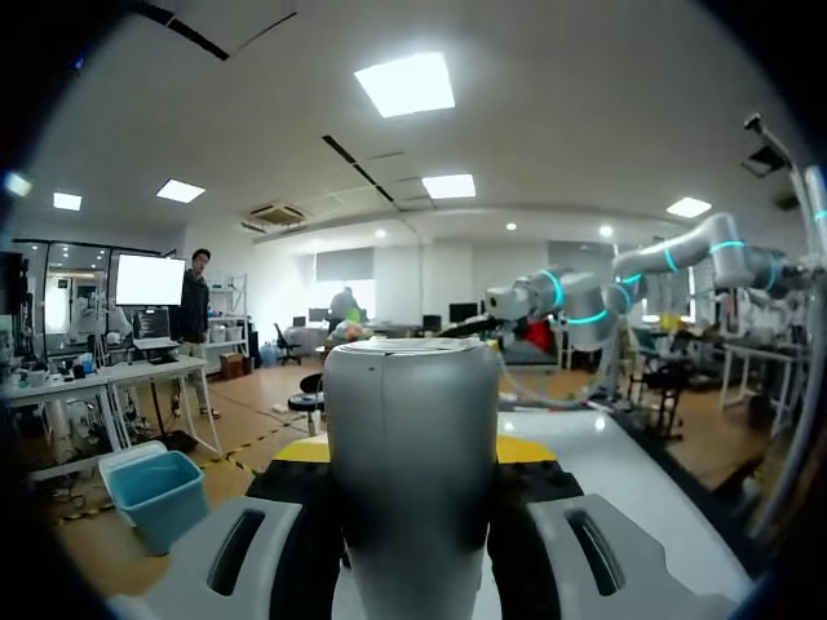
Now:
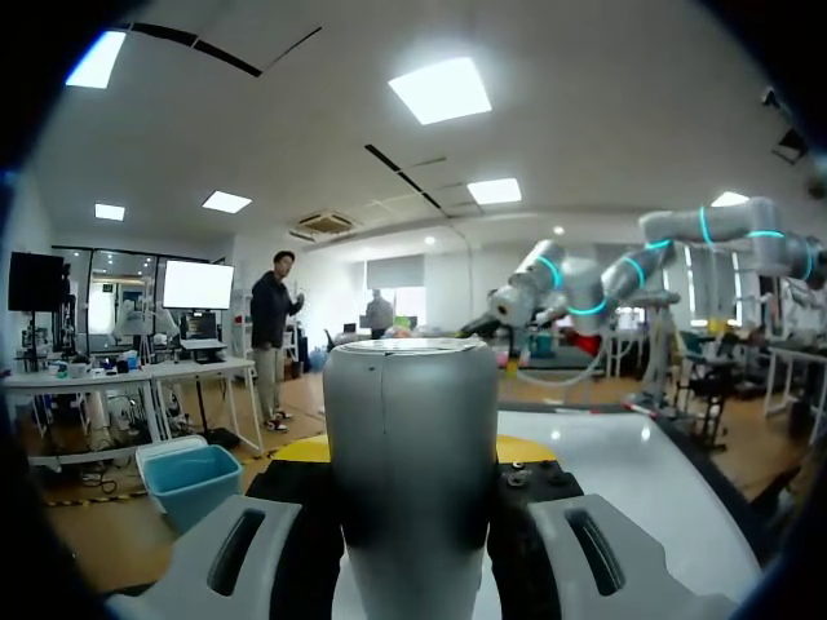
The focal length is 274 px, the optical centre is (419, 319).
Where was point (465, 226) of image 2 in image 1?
[417, 220]
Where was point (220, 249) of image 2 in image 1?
[172, 241]
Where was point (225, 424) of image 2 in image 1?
[181, 426]
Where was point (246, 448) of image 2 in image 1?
[203, 451]
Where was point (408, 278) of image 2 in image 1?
[358, 271]
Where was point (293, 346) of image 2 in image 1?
[244, 342]
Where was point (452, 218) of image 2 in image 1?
[404, 212]
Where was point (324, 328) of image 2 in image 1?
[274, 322]
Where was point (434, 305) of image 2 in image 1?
[384, 298]
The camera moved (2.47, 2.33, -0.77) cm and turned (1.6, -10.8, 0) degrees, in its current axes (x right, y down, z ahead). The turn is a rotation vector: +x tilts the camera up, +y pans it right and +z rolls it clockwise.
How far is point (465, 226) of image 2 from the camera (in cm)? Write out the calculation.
Same point in image 1: (417, 220)
Lens distortion: small
Corrected for the turn = (417, 220) rotated by (-1.6, 10.8, 0) degrees = (469, 227)
Shift in x = 469 - 465 = 4 px, too small to triangulate
Depth ≈ 415.9 cm
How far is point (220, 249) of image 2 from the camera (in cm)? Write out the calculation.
Same point in image 1: (172, 241)
Lens distortion: too large to triangulate
Depth ≈ 405.8 cm
